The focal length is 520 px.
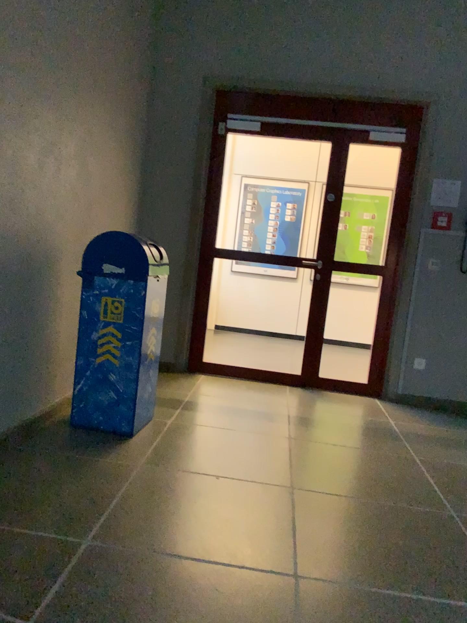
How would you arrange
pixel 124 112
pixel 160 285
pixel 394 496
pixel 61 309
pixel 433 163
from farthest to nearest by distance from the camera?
pixel 433 163
pixel 124 112
pixel 61 309
pixel 160 285
pixel 394 496

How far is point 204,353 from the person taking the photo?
4480 millimetres

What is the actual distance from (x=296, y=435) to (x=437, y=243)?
6.82 feet

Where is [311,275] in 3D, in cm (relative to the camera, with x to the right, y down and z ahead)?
(66, -25, 435)

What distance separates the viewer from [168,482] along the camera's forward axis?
2293 millimetres

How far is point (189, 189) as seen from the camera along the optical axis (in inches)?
172

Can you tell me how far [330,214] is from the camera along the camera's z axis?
428 centimetres

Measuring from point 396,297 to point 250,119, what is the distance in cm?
189

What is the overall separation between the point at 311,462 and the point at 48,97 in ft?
7.40

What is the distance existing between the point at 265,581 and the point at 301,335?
2.87 m

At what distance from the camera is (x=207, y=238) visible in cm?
437

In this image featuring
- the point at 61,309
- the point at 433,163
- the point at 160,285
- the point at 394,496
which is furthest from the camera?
the point at 433,163

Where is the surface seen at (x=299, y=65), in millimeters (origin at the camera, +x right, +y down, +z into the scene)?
(536, -1925, 4164)

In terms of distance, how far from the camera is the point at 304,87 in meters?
4.19

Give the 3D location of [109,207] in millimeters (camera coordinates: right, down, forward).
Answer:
(-846, -671, 3549)

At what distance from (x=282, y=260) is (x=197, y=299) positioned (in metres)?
0.80

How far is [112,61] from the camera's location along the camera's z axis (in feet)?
10.9

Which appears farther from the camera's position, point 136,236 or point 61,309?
point 136,236

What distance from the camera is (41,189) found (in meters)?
2.56

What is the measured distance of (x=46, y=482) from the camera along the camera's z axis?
2174 millimetres

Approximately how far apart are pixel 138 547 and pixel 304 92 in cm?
364

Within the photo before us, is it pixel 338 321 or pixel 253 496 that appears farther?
pixel 338 321

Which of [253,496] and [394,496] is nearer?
[253,496]
